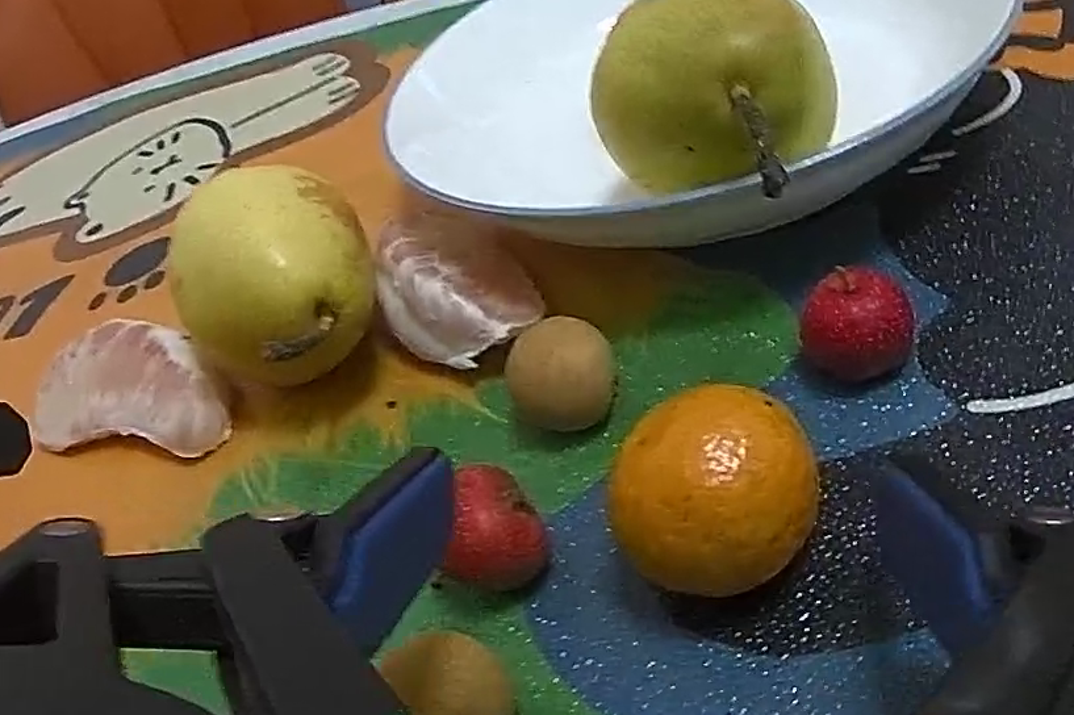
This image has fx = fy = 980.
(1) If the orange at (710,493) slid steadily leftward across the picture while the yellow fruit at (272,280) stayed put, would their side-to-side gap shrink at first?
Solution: yes
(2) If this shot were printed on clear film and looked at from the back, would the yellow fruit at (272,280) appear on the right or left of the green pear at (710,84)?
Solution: right
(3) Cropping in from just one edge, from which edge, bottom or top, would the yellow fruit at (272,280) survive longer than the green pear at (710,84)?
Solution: top
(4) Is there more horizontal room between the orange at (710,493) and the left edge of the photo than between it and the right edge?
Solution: yes
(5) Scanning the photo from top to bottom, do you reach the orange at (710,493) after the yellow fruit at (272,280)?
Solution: yes
